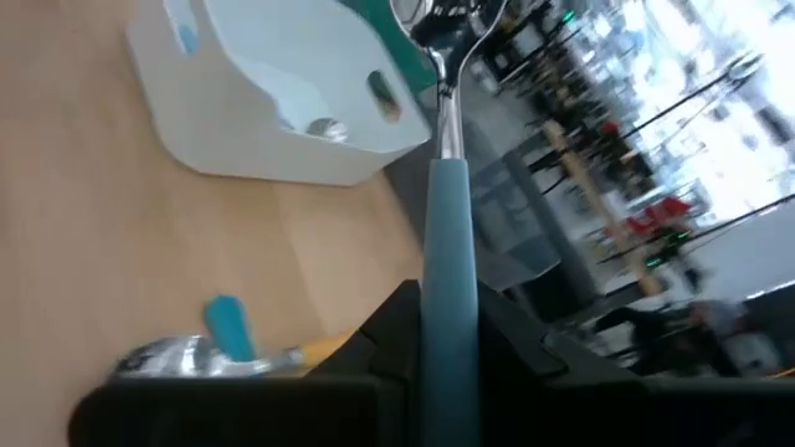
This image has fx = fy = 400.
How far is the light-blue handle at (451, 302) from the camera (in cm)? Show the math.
True size ≈ 1.2 cm
Endpoints: (421, 303), (477, 302)
Size in pixels = √((477 − 421)² + (303 − 302)²) = 56 px
Distance from the camera = focal length × true size ÷ size in pixels = 400 × 1.2 ÷ 56 = 8.6 cm
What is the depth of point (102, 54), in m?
0.232
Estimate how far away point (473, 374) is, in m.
0.076
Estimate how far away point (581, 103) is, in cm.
361.0
